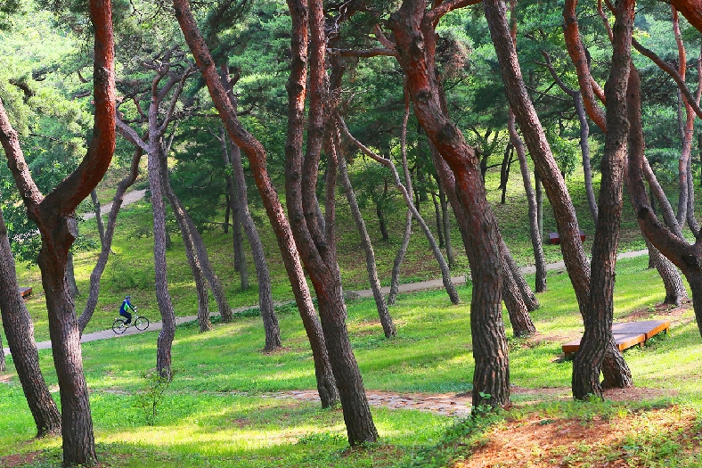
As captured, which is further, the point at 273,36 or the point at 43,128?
the point at 43,128

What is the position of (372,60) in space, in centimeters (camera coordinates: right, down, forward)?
(67, -535, 2456)

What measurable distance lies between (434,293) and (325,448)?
65.0 ft

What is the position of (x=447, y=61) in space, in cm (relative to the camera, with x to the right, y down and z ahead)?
(247, -442, 2038)

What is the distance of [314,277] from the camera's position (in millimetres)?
8935

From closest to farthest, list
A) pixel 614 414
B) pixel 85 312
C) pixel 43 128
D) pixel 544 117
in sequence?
pixel 614 414 → pixel 85 312 → pixel 544 117 → pixel 43 128

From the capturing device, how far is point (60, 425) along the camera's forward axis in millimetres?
10795

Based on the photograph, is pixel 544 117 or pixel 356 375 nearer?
pixel 356 375

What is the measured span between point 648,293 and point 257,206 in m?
22.3

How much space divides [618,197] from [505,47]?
2.15 m

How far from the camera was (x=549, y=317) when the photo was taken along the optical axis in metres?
18.7

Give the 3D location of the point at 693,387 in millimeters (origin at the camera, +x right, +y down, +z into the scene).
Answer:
(4382, 1959, 10244)

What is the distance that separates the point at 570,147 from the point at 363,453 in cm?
2455

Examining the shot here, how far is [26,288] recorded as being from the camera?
3506 centimetres

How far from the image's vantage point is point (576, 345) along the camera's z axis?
13592 millimetres

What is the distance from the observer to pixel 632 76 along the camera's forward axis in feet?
29.1

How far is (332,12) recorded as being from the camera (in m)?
16.2

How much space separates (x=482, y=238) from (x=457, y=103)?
22121 mm

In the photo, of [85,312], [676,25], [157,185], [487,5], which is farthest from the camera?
[157,185]

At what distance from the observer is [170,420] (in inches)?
493

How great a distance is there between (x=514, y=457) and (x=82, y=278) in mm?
37693

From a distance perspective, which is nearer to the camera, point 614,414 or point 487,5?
point 614,414

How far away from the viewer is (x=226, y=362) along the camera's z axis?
67.9ft
